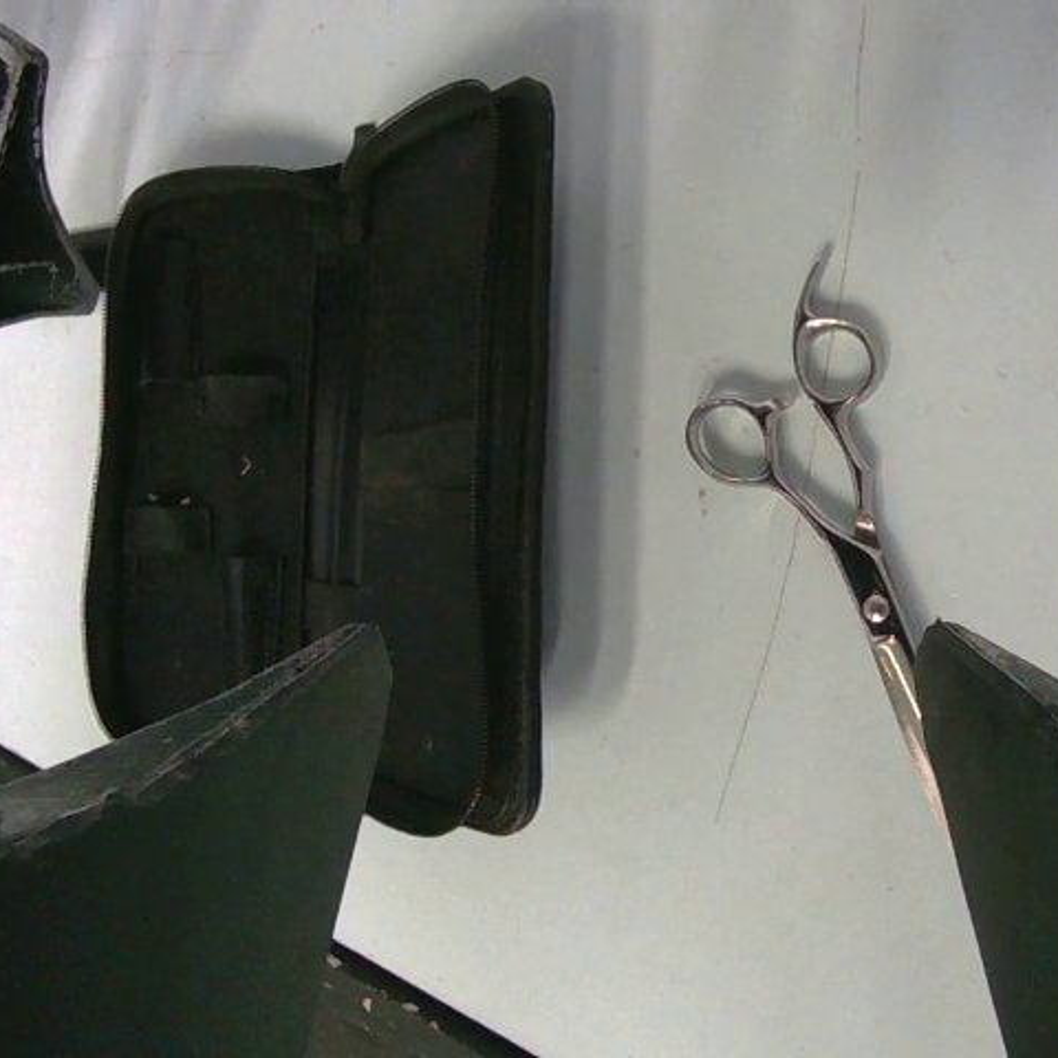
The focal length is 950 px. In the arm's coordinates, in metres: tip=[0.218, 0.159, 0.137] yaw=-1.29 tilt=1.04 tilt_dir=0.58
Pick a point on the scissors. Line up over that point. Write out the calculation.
Scissors: at (856, 549)
Going straight down, the gripper lands at: (852, 628)
Gap right in the picture ≈ 0.003 m
Gap up in the picture ≈ 0.021 m
Picture right, in the arm's axes = (cos(yaw), sin(yaw)) = (cos(-1.29), sin(-1.29)) = (0.277, -0.961)
Picture up, in the arm's axes = (-sin(yaw), cos(yaw)) = (0.961, 0.277)
Move = gap right × picture right + gap up × picture up = 0.003 × (0.277, -0.961) + 0.021 × (0.961, 0.277) = (0.021, 0.003) m
Goal = tip + move = (0.218, 0.159) + (0.021, 0.003) = (0.239, 0.162) m
Distance to move = √(0.021² + 0.003²) = 0.021 m
Lined up before the move (within 0.02 m)? 0.021 ≥ 0.02, so no
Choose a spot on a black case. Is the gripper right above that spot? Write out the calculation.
Black case: at (318, 483)
Going straight down, the gripper lands at: (852, 628)
Gap right in the picture ≈ -0.185 m
Gap up in the picture ≈ 0.048 m
Picture right, in the arm's axes = (cos(yaw), sin(yaw)) = (cos(-1.29), sin(-1.29)) = (0.277, -0.961)
Picture up, in the arm's axes = (-sin(yaw), cos(yaw)) = (0.961, 0.277)
Move = gap right × picture right + gap up × picture up = -0.185 × (0.277, -0.961) + 0.048 × (0.961, 0.277) = (-0.005, 0.191) m
Goal = tip + move = (0.218, 0.159) + (-0.005, 0.191) = (0.213, 0.350) m
Distance to move = √((-0.005)² + 0.191²) = 0.191 m
Lined up (within 0.02 m)? 0.191 ≥ 0.02, so no
